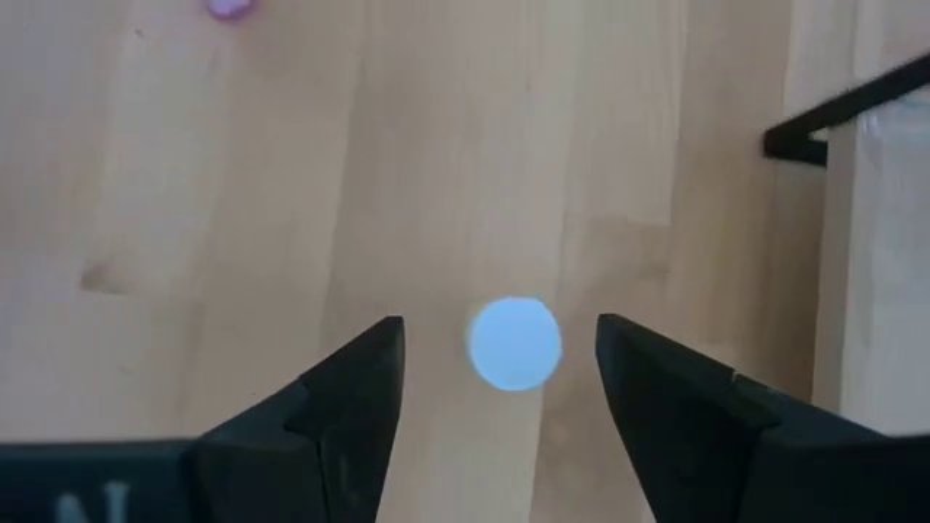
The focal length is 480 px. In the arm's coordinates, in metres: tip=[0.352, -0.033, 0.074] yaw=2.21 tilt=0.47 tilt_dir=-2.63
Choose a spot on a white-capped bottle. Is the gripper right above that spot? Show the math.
White-capped bottle: pixel (515, 345)
Going straight down, the gripper lands at: (494, 335)
Gap right in the image ≈ 0.006 m
Gap up in the image ≈ -0.003 m
Image right, in the arm's axes = (cos(yaw), sin(yaw)) = (cos(2.21), sin(2.21)) = (-0.597, 0.803)
Image up, in the arm's axes = (-sin(yaw), cos(yaw)) = (-0.803, -0.597)
Move = gap right × image right + gap up × image up = 0.006 × (-0.597, 0.803) + (-0.003) × (-0.803, -0.597) = (-0.001, 0.007) m
Goal = tip + move = (0.352, -0.033) + (-0.001, 0.007) = (0.351, -0.026) m
Length of the move = √((-0.001)² + 0.007²) = 0.007 m
Lined up (within 0.02 m)? 0.007 < 0.02, so yes
